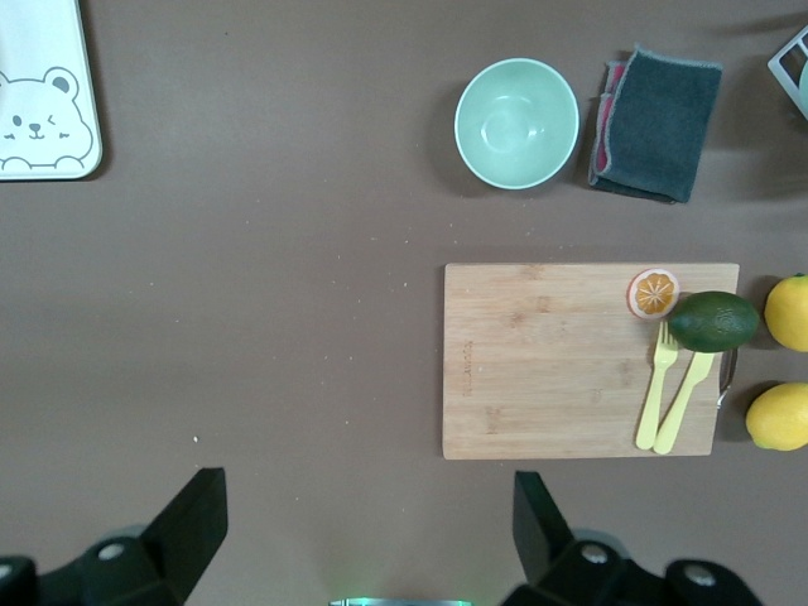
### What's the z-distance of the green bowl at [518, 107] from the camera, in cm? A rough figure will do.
50 cm

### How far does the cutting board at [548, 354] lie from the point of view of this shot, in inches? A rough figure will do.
22 in

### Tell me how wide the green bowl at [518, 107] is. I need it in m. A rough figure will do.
0.12 m

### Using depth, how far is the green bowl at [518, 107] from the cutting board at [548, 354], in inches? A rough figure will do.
11 in

